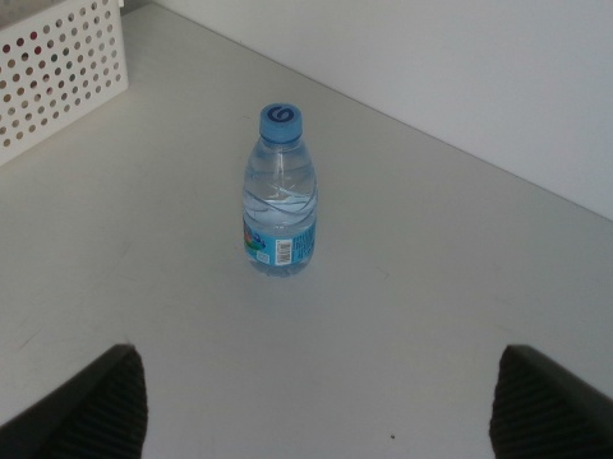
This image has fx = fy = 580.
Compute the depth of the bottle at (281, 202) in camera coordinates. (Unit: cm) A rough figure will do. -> 45cm.
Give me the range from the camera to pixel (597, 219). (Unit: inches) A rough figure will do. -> 24in.
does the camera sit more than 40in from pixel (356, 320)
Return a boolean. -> False
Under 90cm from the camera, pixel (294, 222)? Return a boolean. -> True
